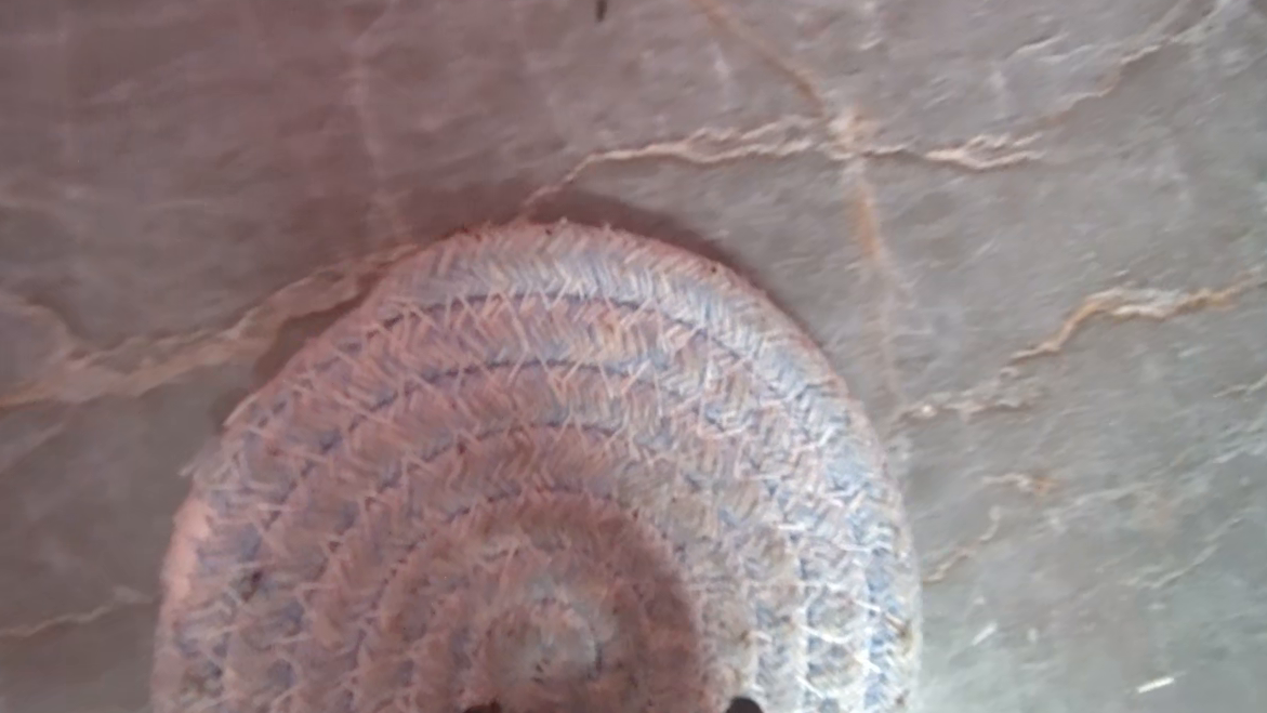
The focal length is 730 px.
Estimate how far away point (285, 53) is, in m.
0.097
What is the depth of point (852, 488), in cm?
10.3
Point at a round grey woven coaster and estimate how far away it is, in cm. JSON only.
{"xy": [551, 497], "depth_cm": 9.8}
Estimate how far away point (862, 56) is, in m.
0.107
